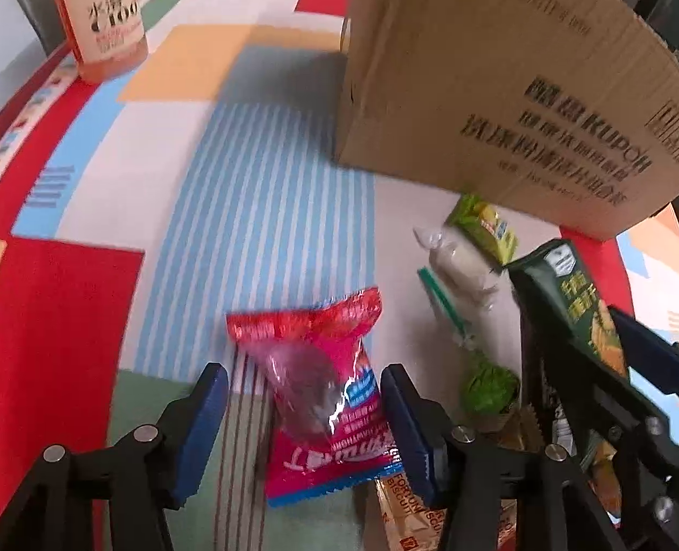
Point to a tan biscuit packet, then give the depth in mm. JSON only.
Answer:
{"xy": [416, 529], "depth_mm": 93}

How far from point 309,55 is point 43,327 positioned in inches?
10.08

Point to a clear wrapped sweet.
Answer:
[455, 262]

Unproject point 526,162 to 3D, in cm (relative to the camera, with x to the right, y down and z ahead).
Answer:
(9.9, -5.9, 14.7)

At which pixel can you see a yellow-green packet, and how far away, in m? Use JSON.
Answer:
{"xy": [483, 228], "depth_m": 0.162}

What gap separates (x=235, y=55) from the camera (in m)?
0.205

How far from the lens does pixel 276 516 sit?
10.3cm

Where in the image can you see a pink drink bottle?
(103,7)

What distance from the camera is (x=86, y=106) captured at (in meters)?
0.162

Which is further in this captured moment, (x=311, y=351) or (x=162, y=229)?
(x=162, y=229)

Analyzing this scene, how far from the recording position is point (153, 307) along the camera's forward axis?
12.5 centimetres

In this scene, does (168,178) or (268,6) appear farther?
(268,6)

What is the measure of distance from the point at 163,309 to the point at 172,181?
70mm

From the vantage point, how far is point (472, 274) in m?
0.154

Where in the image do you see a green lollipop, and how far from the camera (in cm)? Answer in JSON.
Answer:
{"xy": [488, 386], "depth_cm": 12.4}

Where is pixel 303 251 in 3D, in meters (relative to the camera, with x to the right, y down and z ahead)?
(-0.016, -0.011, 0.150)

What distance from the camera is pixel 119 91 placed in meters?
0.172

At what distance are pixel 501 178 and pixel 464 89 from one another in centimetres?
6.7

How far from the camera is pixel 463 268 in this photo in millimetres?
154

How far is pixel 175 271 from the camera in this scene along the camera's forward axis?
0.438 ft

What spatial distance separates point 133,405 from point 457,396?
0.461 feet

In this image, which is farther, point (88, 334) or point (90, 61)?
point (90, 61)
